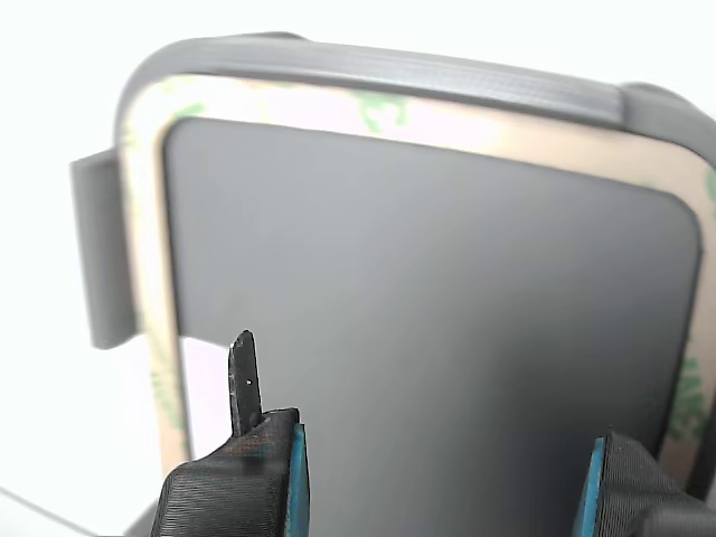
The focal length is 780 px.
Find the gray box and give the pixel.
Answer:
(380, 68)

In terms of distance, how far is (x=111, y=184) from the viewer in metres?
0.202

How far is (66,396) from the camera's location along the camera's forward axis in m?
0.316

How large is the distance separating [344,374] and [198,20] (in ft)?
0.410

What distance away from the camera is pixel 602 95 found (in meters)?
0.142

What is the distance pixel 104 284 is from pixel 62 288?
10.0 centimetres

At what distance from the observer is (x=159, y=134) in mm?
192

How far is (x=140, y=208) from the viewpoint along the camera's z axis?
20.3 cm

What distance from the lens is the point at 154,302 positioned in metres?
0.215

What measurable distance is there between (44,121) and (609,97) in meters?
0.215

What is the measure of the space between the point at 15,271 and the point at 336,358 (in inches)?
6.77

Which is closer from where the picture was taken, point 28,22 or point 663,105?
point 663,105

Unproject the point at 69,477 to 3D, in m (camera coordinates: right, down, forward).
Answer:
(-0.146, 0.093, 0.337)

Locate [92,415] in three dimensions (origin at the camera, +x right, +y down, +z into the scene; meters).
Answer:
(-0.122, 0.057, 0.315)

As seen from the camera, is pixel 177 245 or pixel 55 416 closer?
pixel 177 245

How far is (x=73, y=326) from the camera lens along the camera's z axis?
299 mm

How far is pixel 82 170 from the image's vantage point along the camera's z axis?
0.191 metres

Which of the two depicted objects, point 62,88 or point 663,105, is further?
point 62,88
